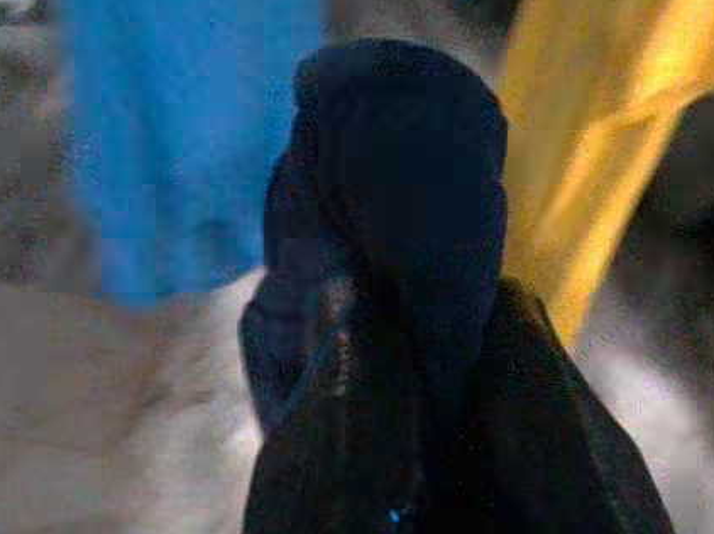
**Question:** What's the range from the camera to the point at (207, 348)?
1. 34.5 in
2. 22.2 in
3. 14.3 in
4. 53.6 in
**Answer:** 1

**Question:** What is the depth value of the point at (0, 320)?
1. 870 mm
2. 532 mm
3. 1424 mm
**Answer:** 1

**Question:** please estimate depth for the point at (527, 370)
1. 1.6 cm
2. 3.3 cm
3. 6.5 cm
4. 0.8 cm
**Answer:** 3

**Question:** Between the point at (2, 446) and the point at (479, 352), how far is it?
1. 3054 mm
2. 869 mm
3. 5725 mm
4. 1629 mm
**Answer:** 2

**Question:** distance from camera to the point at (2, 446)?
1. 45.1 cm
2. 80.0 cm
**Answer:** 2

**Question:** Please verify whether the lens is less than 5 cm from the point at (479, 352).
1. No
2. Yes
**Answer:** 1

